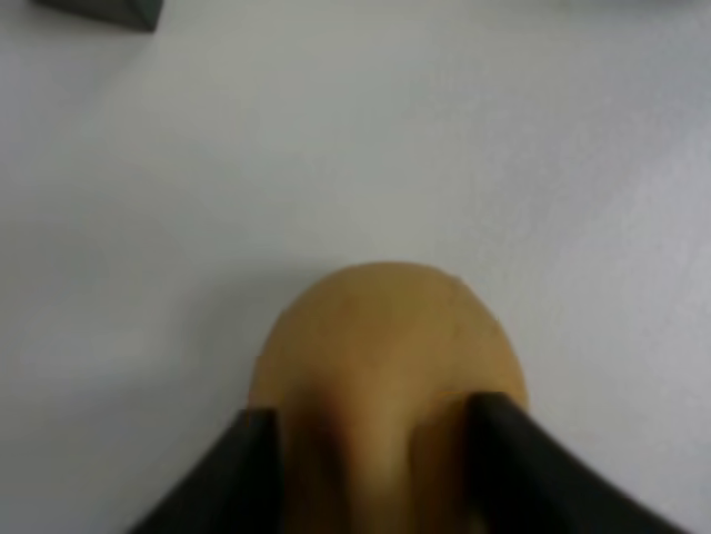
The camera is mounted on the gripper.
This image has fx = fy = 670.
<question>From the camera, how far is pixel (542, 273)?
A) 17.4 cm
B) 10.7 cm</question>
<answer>A</answer>
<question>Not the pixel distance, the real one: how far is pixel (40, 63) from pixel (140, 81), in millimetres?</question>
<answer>26 mm.</answer>
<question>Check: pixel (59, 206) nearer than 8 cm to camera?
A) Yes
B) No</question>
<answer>B</answer>
